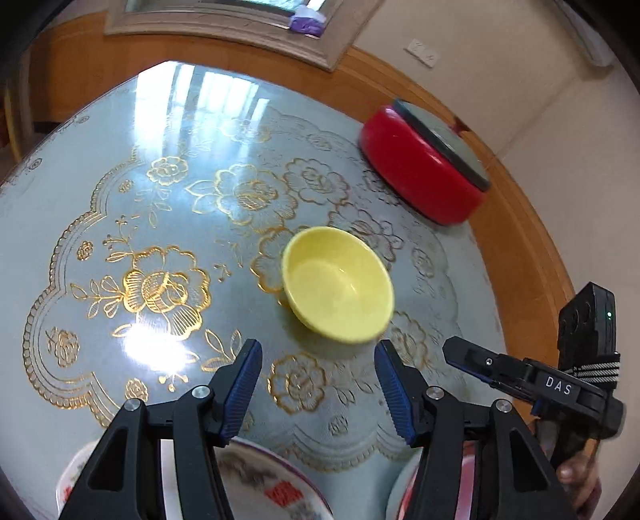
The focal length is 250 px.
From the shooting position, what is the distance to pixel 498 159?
1.094 metres

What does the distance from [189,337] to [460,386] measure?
0.365m

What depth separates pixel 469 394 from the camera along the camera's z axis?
1.002 ft

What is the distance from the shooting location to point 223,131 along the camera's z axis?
12.73 inches

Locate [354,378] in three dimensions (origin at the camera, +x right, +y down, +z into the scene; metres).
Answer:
(0.037, 0.102, 0.238)

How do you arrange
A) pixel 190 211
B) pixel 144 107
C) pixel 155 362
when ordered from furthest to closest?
1. pixel 144 107
2. pixel 190 211
3. pixel 155 362

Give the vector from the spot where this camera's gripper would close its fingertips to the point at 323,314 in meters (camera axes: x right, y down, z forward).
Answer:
(0.005, 0.000, 0.116)

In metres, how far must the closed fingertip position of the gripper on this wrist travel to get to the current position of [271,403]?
0.104

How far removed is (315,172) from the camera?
1.206ft

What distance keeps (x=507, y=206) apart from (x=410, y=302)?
123.3cm

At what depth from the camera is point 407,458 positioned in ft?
0.708

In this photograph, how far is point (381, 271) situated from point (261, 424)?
187mm

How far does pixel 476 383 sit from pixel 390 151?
1.412ft

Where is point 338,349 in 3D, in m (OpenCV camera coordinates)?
(0.020, 0.072, 0.246)

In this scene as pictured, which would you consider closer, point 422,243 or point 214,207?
point 214,207

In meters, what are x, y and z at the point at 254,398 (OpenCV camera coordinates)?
(-0.055, 0.101, 0.187)

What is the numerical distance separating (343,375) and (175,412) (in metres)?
0.195

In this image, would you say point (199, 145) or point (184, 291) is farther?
point (199, 145)

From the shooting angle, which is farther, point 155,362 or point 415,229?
point 415,229

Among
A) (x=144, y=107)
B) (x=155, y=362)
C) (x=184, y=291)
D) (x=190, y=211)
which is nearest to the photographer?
(x=155, y=362)

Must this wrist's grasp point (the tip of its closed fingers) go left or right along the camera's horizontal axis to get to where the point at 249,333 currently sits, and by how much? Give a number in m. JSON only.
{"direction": "left", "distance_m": 0.062}

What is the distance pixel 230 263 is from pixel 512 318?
1212 mm

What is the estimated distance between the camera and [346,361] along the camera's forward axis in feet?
0.797

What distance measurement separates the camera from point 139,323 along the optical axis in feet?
0.551

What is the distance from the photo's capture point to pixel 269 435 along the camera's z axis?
6.95 inches

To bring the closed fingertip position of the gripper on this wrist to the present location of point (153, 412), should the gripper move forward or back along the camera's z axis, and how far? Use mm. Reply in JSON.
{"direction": "back", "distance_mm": 67}

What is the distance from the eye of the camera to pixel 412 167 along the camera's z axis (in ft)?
1.238
